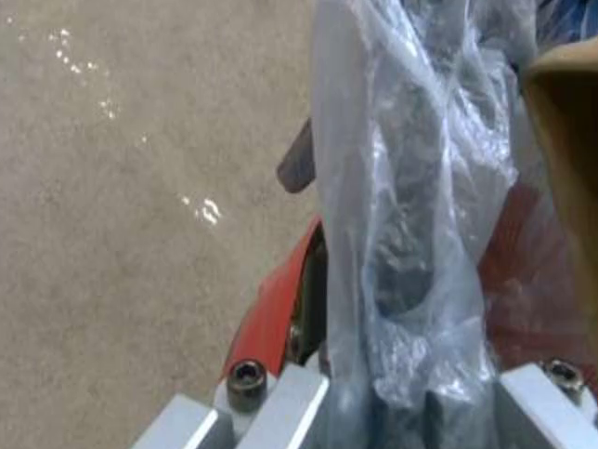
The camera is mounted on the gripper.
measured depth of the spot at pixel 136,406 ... 46.8 centimeters
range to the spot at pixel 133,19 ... 67.5 centimeters
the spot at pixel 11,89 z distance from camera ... 54.6 centimeters
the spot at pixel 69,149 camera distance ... 54.7 centimeters
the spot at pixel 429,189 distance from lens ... 9.8 centimeters
